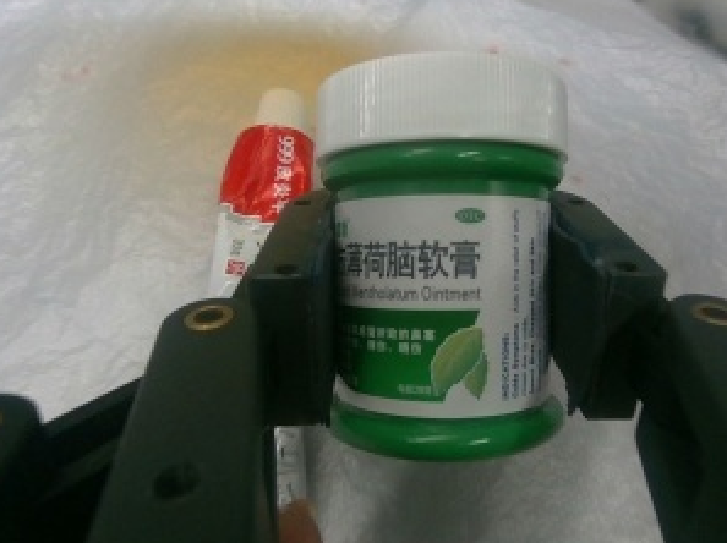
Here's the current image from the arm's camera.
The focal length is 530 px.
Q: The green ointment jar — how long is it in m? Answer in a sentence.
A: The maximum extent of the green ointment jar is roughly 0.063m.
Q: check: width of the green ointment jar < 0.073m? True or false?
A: true
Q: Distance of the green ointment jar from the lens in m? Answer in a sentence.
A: The depth of the green ointment jar is 0.080m.
